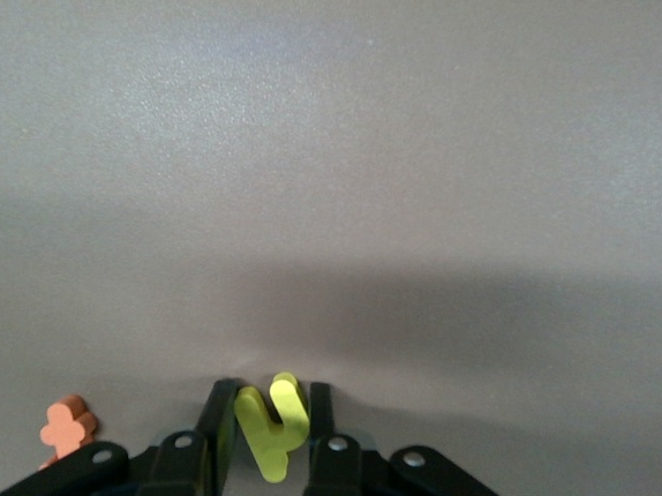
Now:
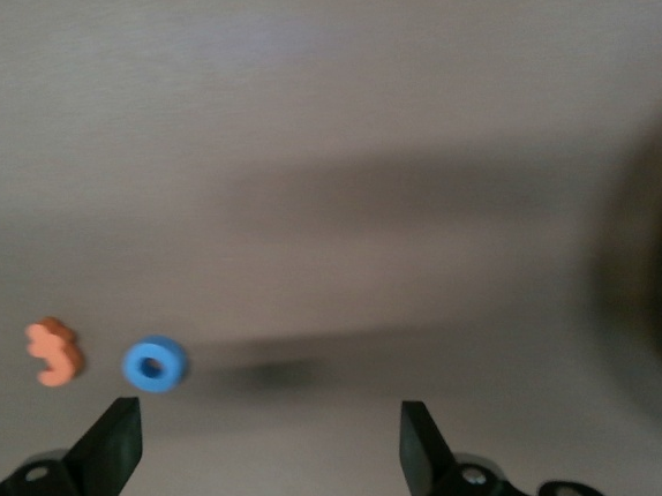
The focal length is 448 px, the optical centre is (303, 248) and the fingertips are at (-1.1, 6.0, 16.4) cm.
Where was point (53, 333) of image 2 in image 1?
[76, 420]
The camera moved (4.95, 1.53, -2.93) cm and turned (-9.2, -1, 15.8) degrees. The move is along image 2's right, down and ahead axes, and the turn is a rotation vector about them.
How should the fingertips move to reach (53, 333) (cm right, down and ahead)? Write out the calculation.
In image 1: (76, 420)
Lens distortion: small
With the camera's turn undone = (76, 420) rotated by (9.2, 1, -15.8) degrees = (140, 391)
Parallax in x = 140 − 53 = 87 px
Pixels from centre = 140 − 303 = -163 px
Depth = (focal length × move right − pixels from centre × move ahead) / parallax = (448 × 4.95 − (-163) × (-2.93)) / 87 = (2217.6 − 477.59) / 87 = 1740.01 / 87 = 20.0 cm
Right of the camera = (x − centre x) × depth / focal length = (53 − 303) × 20.0 / 448 = -11.2 cm
Down from the camera = (y − centre y) × depth / focal length = (333 − 248) × 20.0 / 448 = 3.8 cm
Offset = (right, down, depth) − fingertips = (-11.2, 3.8, 20.0) − (-1.1, 6.0, 16.4) = (-10.1, -2.2, 3.6) cm
Between the fingers? no
